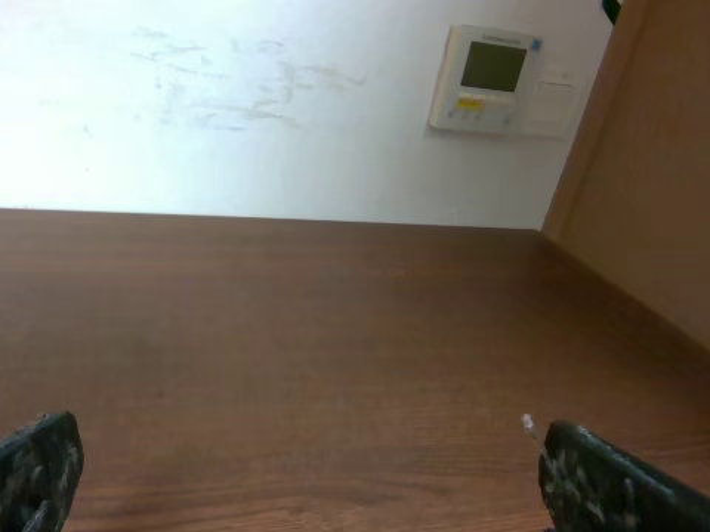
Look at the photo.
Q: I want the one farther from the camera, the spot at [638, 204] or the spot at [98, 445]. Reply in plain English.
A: The farther one is the spot at [638, 204].
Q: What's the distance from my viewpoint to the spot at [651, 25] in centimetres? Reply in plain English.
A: Looks like 63.5 centimeters.
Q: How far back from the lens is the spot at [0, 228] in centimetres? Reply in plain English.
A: Around 48.4 centimeters.
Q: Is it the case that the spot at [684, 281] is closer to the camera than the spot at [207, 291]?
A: No
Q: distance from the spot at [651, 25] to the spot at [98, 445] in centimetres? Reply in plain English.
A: Roughly 76.2 centimeters.
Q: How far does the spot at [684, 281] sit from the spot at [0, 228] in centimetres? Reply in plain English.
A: Estimated: 77.5 centimeters.
